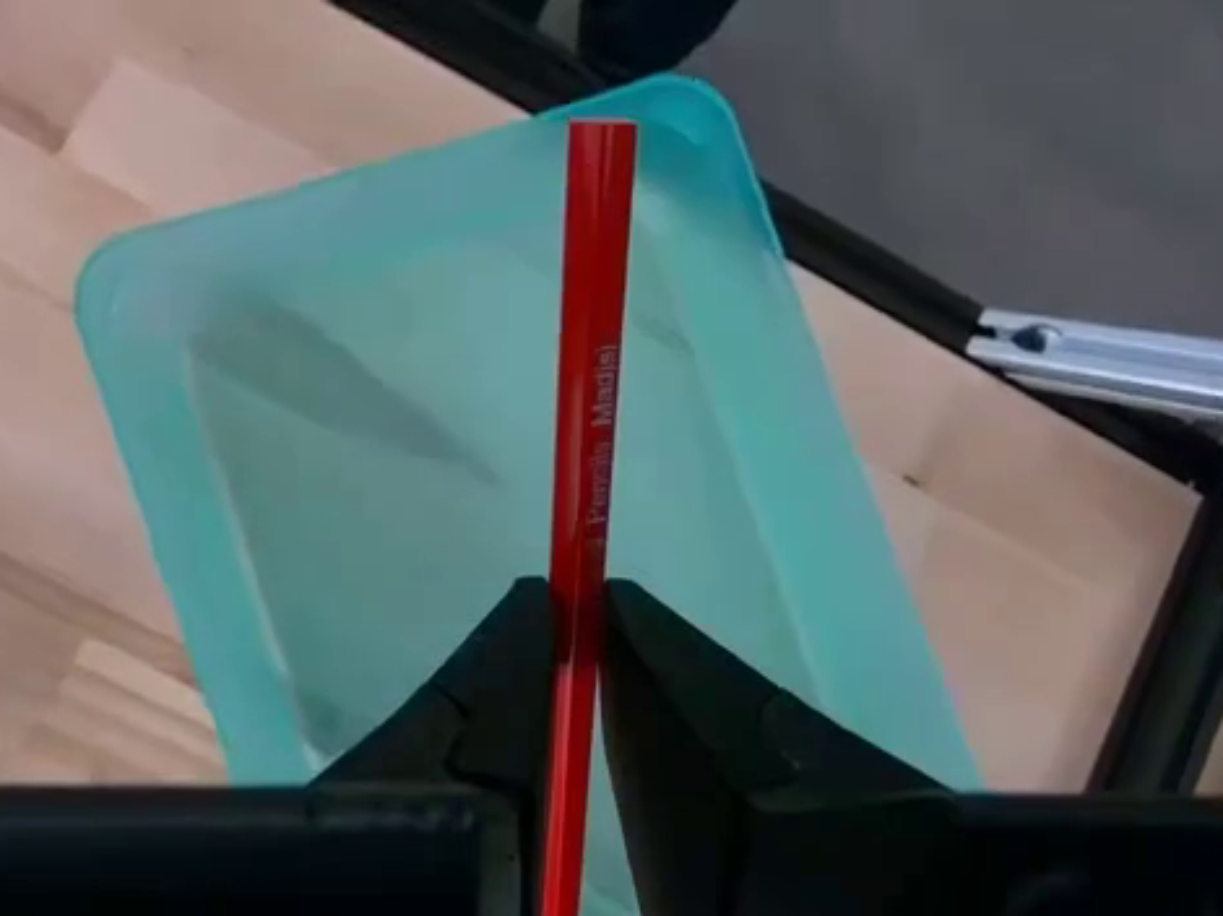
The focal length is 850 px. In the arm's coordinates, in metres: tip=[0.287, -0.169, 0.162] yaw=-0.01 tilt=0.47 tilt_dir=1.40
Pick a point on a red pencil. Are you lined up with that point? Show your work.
Red pencil: at (584, 391)
Going straight down, the gripper lands at: (502, 590)
Offset right in the picture ≈ -0.003 m
Offset up in the picture ≈ 0.027 m
Picture right, in the arm's axes = (cos(yaw), sin(yaw)) = (cos(-0.01), sin(-0.01)) = (1.000, -0.010)
Picture up, in the arm's axes = (-sin(yaw), cos(yaw)) = (0.010, 1.000)
Move = offset right × picture right + offset up × picture up = -0.003 × (1.000, -0.010) + 0.027 × (0.010, 1.000) = (-0.003, 0.027) m
New position = tip + move = (0.287, -0.169) + (-0.003, 0.027) = (0.284, -0.142) m
Length of the move = √((-0.003)² + 0.027²) = 0.027 m
Lined up (within 0.02 m)? 0.027 ≥ 0.02, so no
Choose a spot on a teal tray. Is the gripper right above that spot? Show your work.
Teal tray: at (430, 446)
Going straight down, the gripper lands at: (502, 590)
Offset right in the picture ≈ -0.024 m
Offset up in the picture ≈ 0.049 m
Picture right, in the arm's axes = (cos(yaw), sin(yaw)) = (cos(-0.01), sin(-0.01)) = (1.000, -0.010)
Picture up, in the arm's axes = (-sin(yaw), cos(yaw)) = (0.010, 1.000)
Move = offset right × picture right + offset up × picture up = -0.024 × (1.000, -0.010) + 0.049 × (0.010, 1.000) = (-0.024, 0.049) m
New position = tip + move = (0.287, -0.169) + (-0.024, 0.049) = (0.263, -0.120) m
Length of the move = √((-0.024)² + 0.049²) = 0.055 m
Lined up (within 0.02 m)? 0.055 ≥ 0.02, so no
